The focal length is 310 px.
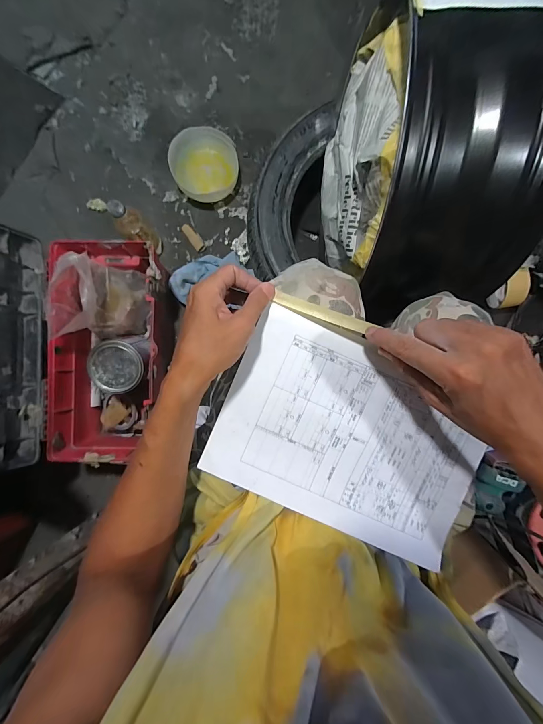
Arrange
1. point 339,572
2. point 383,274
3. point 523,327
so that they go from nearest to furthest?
1. point 339,572
2. point 383,274
3. point 523,327

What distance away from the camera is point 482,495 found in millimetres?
690

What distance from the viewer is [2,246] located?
22.47 inches

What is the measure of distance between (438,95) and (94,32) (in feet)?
3.162

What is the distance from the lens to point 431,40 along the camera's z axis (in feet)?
0.980

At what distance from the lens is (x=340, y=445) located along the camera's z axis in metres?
0.360

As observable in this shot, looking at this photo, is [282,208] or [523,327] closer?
[282,208]

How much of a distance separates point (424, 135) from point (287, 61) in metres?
0.694

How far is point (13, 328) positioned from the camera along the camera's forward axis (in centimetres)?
57.4

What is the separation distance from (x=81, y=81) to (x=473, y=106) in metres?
0.949

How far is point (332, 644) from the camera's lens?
0.816ft

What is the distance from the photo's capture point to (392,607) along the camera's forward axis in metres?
0.314

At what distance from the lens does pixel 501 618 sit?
19.01 inches

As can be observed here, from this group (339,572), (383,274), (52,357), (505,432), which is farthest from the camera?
(52,357)

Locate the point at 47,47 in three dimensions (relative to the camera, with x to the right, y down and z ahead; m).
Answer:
(-0.566, -0.792, 0.792)

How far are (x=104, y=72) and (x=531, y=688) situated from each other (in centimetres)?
166.4

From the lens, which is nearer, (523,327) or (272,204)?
(272,204)

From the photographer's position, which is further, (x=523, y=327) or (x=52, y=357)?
(x=523, y=327)

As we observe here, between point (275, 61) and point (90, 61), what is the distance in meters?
0.467

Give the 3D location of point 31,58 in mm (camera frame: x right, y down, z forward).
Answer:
(-606, -765, 792)

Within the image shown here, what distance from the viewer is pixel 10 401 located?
0.578 m

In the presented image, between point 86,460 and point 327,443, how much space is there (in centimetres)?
47.4

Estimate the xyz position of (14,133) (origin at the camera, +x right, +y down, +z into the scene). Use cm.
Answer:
(-64.7, -57.5, 79.0)
